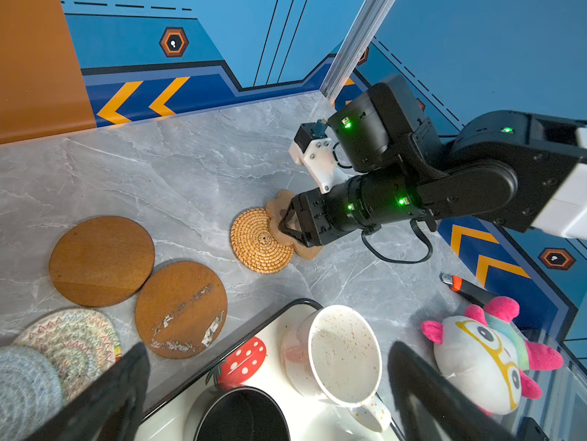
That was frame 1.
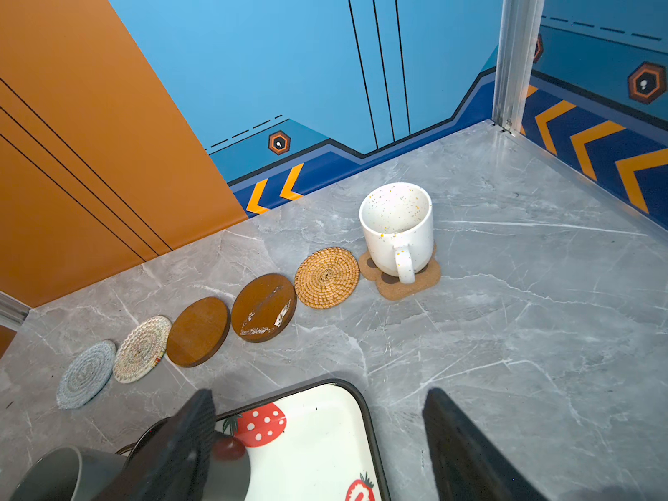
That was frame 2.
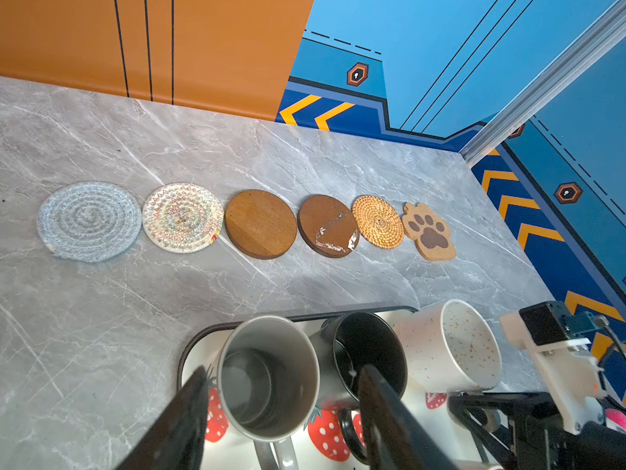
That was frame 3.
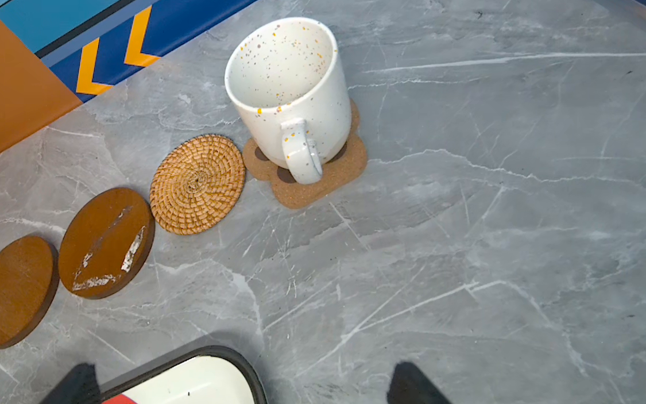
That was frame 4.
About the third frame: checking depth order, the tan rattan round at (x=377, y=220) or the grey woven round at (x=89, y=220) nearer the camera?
Going with the grey woven round.
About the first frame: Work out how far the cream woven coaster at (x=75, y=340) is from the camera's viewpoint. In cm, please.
I'd estimate 24.5 cm.
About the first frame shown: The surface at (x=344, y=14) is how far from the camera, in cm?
The surface at (x=344, y=14) sits about 56.6 cm away.
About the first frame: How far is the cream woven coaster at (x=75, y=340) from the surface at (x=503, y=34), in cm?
Roughly 77.6 cm.
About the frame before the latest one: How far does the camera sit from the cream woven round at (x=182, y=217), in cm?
The cream woven round at (x=182, y=217) sits about 35.1 cm away.
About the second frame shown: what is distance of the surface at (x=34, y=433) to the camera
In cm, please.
43.2 cm from the camera.
